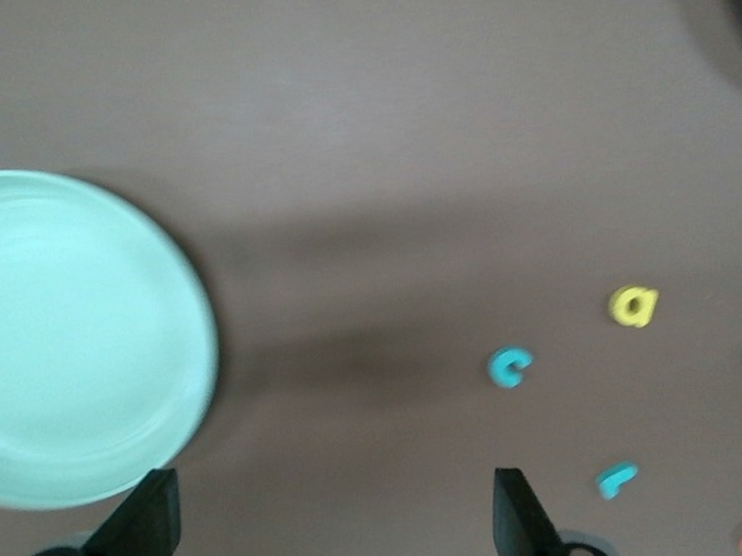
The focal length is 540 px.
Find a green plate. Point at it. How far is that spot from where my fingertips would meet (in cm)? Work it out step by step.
Where the fingertips would meet: pixel (337, 479), depth ≈ 16.4 cm
Green plate: pixel (48, 341), depth ≈ 31.7 cm
Ahead = object depth - fingertip depth = 31.7 - 16.4 = 15.3 cm
Right of the fingertips ≈ -18.2 cm
Down from the fingertips ≈ -2.4 cm
Total distance = √(ahead² + right² + down²) = √(15.3² + (-18.2)² + (-2.4)²) = 23.9 cm
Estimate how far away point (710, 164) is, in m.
0.336
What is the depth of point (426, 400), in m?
0.353
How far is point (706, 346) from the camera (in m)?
0.362
